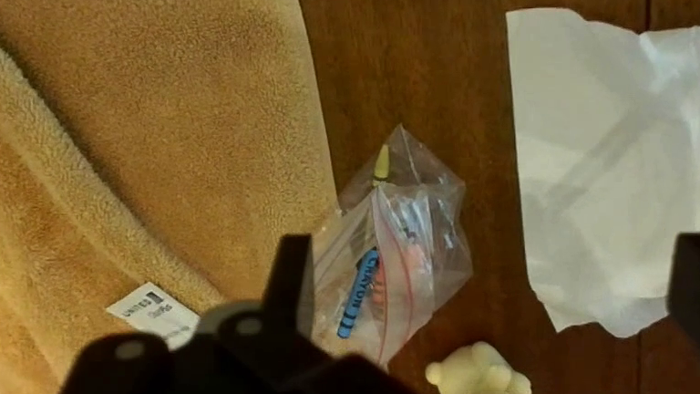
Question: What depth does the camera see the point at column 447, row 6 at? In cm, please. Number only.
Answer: 33.4

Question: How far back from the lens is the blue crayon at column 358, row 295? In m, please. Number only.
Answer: 0.394

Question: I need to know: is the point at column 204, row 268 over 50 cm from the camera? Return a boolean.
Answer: False

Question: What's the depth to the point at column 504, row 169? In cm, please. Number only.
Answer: 37.3

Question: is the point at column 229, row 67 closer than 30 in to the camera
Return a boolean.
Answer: True

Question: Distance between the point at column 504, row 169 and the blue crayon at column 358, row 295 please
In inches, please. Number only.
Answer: 4.4

